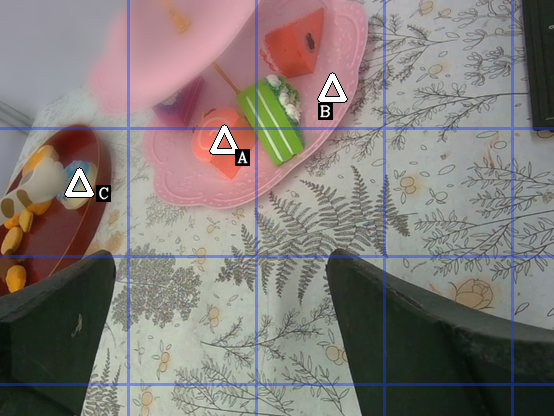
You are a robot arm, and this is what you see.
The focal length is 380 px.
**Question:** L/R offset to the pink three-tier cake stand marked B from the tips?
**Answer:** right by 9.6 centimeters

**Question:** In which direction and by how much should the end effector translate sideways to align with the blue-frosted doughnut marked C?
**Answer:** left by 18.4 centimeters

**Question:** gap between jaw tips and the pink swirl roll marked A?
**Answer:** 20.1 centimeters

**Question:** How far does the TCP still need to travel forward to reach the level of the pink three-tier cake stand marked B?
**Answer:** 20.7 centimeters

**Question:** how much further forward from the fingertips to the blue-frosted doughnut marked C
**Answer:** 25.7 centimeters

